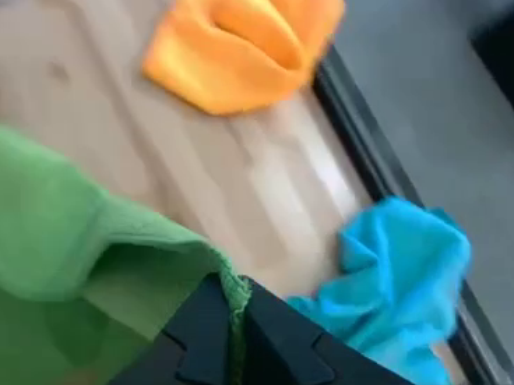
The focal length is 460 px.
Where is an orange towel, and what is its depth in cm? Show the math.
Location: (246, 28)
Edge pixels: (173, 4), (312, 73)
Size in the image = sqrt((312 - 173)**2 + (73 - 4)**2) = 155 px
Actual size ~ 16.5 cm
Distance from the camera = focal length * actual size / size in the image = 460 * 16.5 / 155 = 49.0 cm
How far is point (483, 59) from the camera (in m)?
2.296
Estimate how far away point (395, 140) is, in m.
1.921
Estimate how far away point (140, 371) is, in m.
0.061
